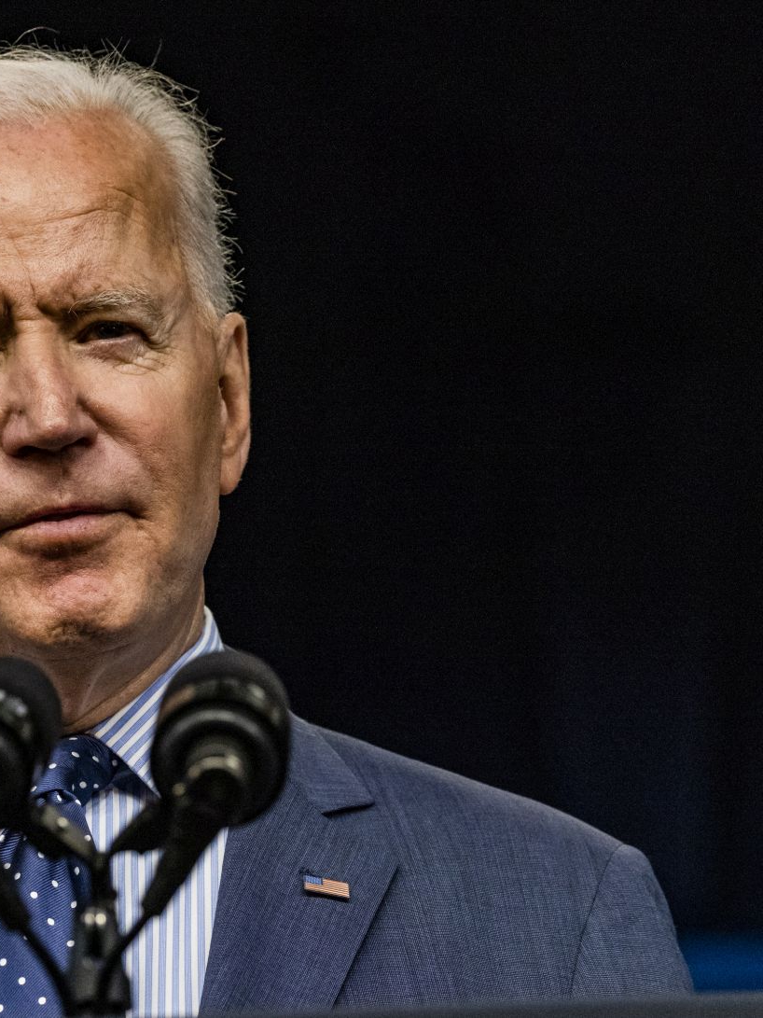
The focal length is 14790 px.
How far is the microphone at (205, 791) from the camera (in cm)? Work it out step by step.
Opposite edges: (183, 667), (167, 904)
True size across the line of sight ≈ 8.8 cm
Apparent size = √((183 − 167)² + (904 − 667)²) = 238 px
Distance = focal length × true size ÷ apparent size = 14790 × 8.8 ÷ 238 = 546.9 cm
